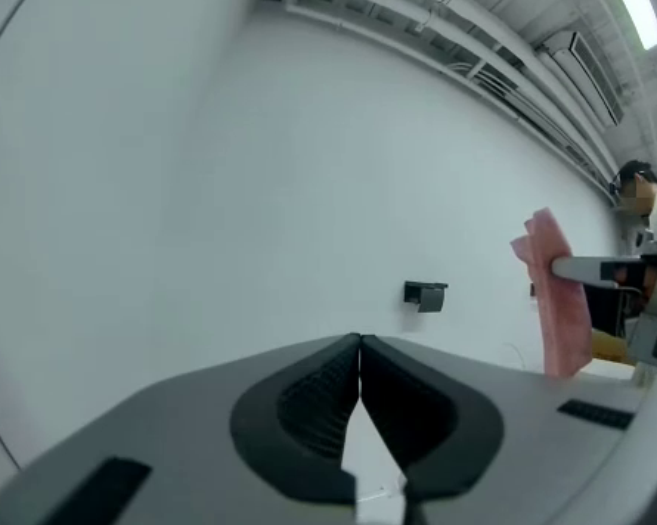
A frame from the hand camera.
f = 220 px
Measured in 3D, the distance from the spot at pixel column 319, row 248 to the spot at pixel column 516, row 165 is 165.1 centimetres.
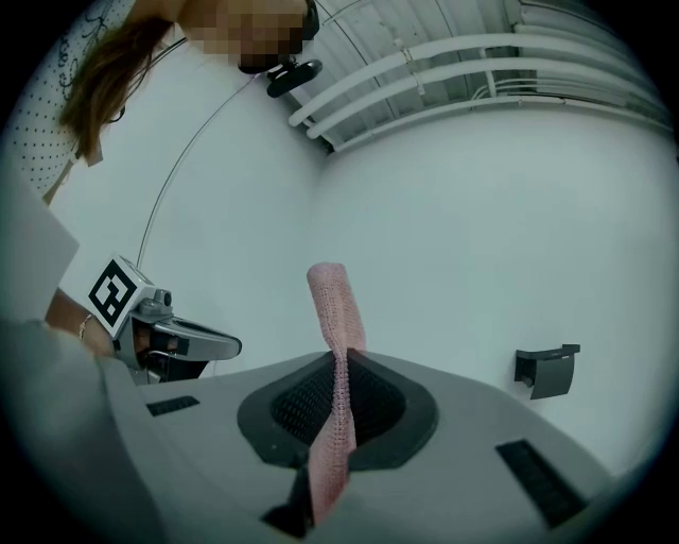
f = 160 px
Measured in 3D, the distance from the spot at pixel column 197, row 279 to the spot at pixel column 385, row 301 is 77.3 centimetres.
